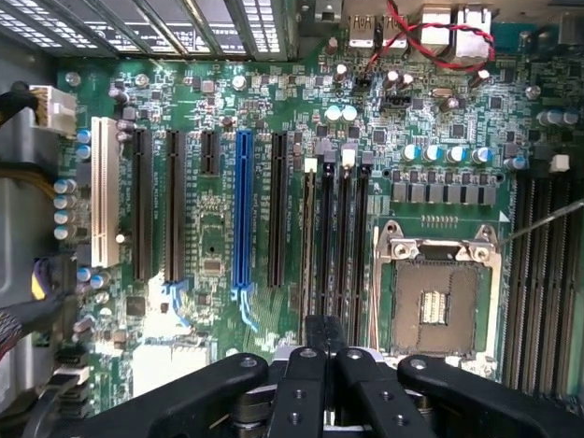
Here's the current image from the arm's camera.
Looking through the camera, pixel [73, 264] is about 217 millimetres away.
The square processor socket at [434, 303] lies at a distance from pixel [56, 231] of about 228 millimetres.
The estimated depth of pixel [560, 204] from the camera is 211 millimetres.
